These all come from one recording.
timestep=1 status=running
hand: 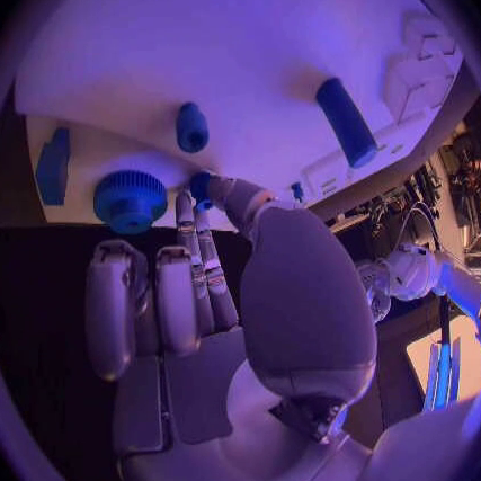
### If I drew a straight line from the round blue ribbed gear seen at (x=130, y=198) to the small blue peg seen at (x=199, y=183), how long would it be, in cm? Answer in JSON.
{"estimate_cm": 5.6}

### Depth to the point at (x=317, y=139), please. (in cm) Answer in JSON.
{"estimate_cm": 11.1}

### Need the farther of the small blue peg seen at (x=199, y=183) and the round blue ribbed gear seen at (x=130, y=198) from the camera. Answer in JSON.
{"estimate": "small blue peg"}

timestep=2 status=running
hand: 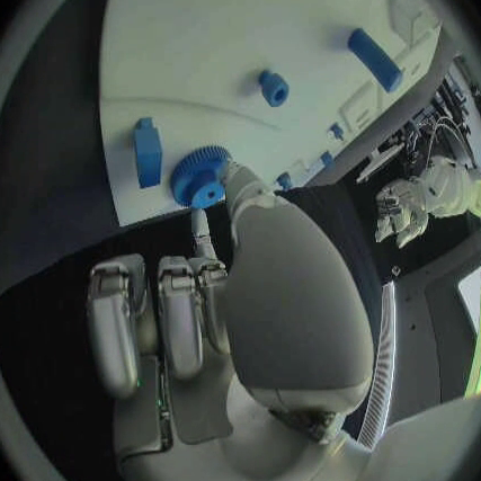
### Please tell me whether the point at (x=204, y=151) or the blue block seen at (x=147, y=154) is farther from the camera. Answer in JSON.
{"estimate": "point at (x=204, y=151)"}

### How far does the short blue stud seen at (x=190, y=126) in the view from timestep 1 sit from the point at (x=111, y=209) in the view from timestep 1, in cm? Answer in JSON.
{"estimate_cm": 8.8}

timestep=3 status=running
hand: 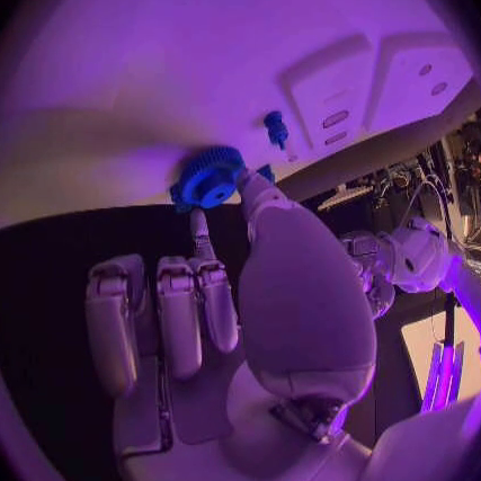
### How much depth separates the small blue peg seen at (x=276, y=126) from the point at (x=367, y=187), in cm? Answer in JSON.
{"estimate_cm": 98.6}

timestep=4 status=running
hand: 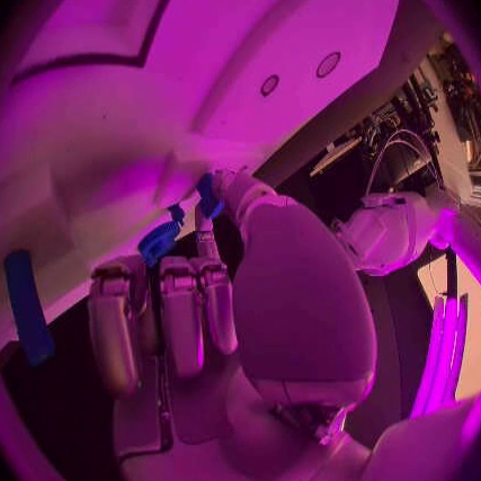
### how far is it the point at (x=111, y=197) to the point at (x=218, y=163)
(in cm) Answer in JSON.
{"estimate_cm": 8.7}

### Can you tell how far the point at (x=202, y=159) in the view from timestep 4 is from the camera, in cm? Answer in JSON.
{"estimate_cm": 10.4}

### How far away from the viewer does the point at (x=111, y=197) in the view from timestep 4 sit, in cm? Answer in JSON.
{"estimate_cm": 7.4}

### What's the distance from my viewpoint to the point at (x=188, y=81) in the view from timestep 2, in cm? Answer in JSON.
{"estimate_cm": 5.5}

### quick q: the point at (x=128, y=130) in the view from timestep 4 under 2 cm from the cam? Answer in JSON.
{"estimate": false}

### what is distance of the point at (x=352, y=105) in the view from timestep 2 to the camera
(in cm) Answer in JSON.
{"estimate_cm": 12.8}

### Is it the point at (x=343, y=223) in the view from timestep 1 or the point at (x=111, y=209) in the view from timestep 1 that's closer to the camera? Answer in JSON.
{"estimate": "point at (x=111, y=209) in the view from timestep 1"}

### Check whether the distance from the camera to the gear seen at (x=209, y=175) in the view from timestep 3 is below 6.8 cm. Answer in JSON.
{"estimate": false}

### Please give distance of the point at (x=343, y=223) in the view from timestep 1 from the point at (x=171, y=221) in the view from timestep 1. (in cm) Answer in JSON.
{"estimate_cm": 166.6}

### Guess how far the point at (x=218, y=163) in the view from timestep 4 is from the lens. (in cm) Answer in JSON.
{"estimate_cm": 12.6}

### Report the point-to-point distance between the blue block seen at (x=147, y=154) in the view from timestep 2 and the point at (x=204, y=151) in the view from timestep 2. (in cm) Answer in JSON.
{"estimate_cm": 5.8}

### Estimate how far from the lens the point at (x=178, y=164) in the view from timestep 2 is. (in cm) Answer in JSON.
{"estimate_cm": 11.2}

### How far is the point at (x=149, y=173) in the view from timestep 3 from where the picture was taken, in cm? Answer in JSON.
{"estimate_cm": 11.2}

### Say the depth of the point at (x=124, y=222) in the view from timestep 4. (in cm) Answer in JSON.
{"estimate_cm": 10.7}

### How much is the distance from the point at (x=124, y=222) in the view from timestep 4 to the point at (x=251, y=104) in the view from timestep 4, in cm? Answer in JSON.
{"estimate_cm": 12.2}

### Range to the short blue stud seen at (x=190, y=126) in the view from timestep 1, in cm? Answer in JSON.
{"estimate_cm": 5.1}

